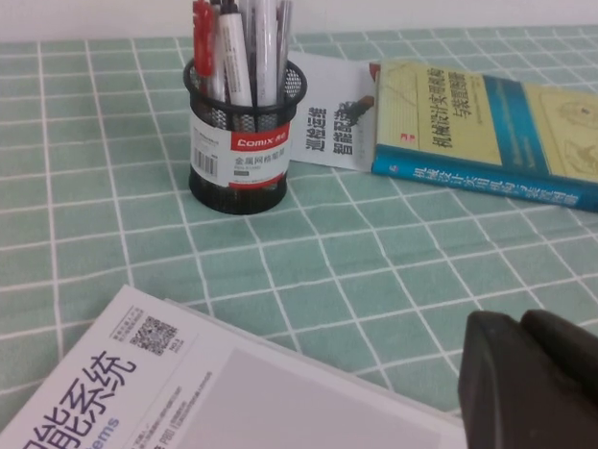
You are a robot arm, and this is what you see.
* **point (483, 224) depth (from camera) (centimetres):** 50
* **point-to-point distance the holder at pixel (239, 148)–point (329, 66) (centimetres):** 29
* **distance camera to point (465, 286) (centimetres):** 44
